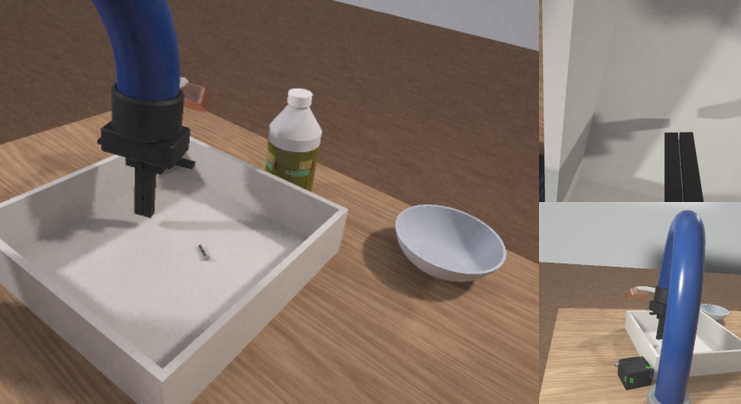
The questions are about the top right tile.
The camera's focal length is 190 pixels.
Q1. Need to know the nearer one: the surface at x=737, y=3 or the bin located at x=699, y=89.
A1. The surface at x=737, y=3

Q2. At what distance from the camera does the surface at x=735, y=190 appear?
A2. Approx. 22.9 cm

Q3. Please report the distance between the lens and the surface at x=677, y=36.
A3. Approx. 11.6 cm

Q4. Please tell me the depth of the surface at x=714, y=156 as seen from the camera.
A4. Approx. 18.9 cm

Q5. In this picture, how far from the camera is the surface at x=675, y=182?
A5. Approx. 11.5 cm

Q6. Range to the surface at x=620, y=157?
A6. Approx. 21.7 cm

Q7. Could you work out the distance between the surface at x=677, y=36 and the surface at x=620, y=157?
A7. Approx. 14.9 cm

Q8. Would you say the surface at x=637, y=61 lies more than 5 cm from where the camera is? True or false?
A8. True

